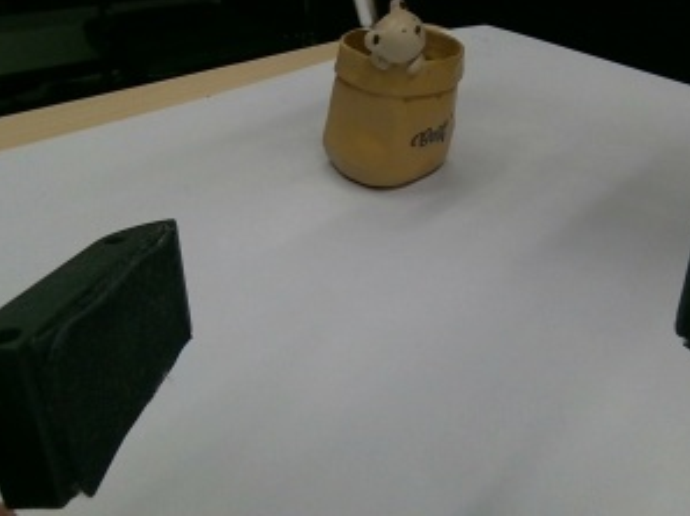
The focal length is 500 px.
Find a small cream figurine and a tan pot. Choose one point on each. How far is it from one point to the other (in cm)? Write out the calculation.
Small cream figurine: pixel (396, 36), depth ≈ 24.9 cm
Tan pot: pixel (391, 105), depth ≈ 27.8 cm
Offset across the image ≈ 2.7 cm
Depth offset = 27.8 − 24.9 = 2.9 cm
Distance = √(offset across the image² + depth offset²) = √(2.7² + 2.9²) = 4.0 cm
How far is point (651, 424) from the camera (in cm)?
19.1
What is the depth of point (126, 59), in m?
1.069
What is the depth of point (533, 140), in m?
0.386
